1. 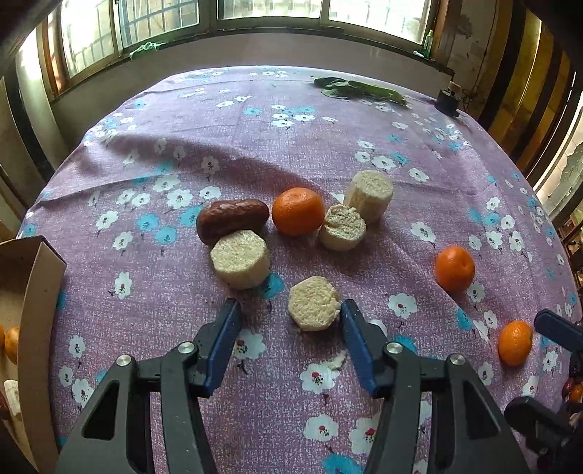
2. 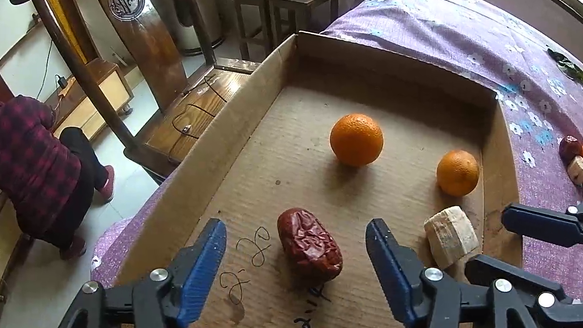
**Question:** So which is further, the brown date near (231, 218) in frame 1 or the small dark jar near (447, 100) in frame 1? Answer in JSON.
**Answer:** {"answer": "small dark jar"}

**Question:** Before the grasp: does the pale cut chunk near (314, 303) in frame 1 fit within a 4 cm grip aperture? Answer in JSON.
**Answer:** {"answer": true}

